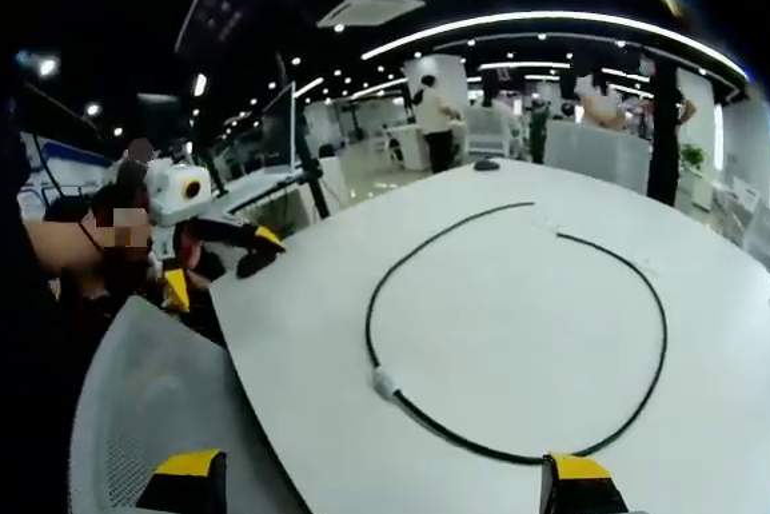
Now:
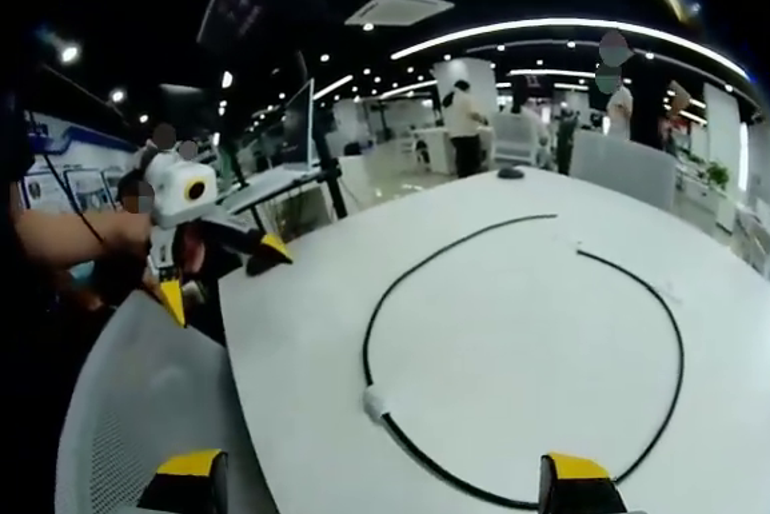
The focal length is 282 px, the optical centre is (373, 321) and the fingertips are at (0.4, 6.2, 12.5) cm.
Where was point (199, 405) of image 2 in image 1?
[205, 401]
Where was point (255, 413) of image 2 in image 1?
[264, 404]
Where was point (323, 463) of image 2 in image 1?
[340, 442]
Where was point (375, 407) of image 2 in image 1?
[386, 386]
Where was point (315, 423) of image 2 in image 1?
[327, 406]
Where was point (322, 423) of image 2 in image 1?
[334, 406]
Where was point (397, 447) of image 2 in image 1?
[411, 422]
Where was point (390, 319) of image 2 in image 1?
[387, 306]
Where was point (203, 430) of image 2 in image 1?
[210, 425]
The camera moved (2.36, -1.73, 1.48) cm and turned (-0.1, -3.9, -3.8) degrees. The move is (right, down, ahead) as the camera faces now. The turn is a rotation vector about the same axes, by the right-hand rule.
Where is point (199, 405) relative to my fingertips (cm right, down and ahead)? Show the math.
Same point in image 1: (205, 401)
Lens distortion: too large to triangulate
Depth by eye ≈ 27.9 cm
Right of the camera ≈ -20.7 cm
Down from the camera ≈ 10.0 cm
Offset = (right, down, depth) - fingertips = (-20.7, 10.0, 27.9) - (0.4, 6.2, 12.5) = (-21.1, 3.8, 15.4) cm
Would the fingertips close on that exact spot? no
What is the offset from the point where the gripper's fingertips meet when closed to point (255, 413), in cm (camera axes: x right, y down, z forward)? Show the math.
Same point in image 1: (264, 404)
Lens distortion: too large to triangulate
Depth by eye ≈ 28.1 cm
Right of the camera ≈ -13.0 cm
Down from the camera ≈ 10.2 cm
Offset = (right, down, depth) - fingertips = (-13.0, 10.2, 28.1) - (0.4, 6.2, 12.5) = (-13.4, 4.0, 15.6) cm
Would the fingertips close on that exact spot? no
